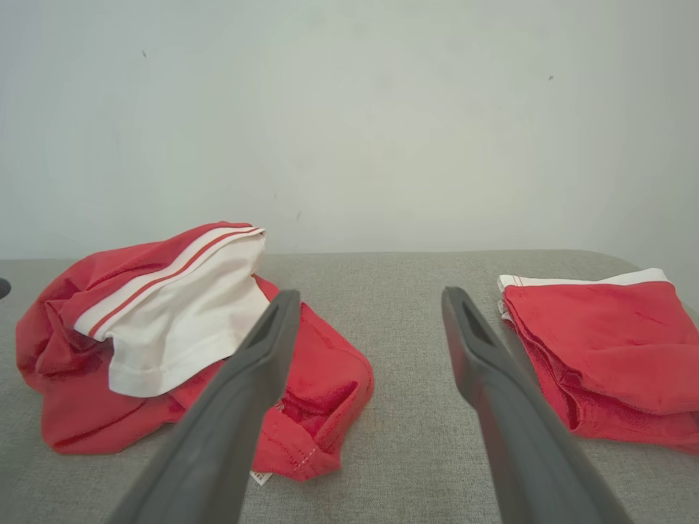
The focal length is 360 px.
The white striped panel at (186, 328) sits 9.2 inches from the camera.
The z-distance from the camera to the spot at pixel (608, 394) is 7.2 inches.
Going straight from the white striped panel at (186, 328) to the spot at pixel (437, 399) covers 6.9 inches.
From the viewpoint of this photo, the spot at pixel (0, 104) is 22.9 inches away.
The picture puts the spot at pixel (468, 44) at a depth of 19.0 inches.
Looking through the camera, the spot at pixel (327, 410) is about 8.6 inches away.
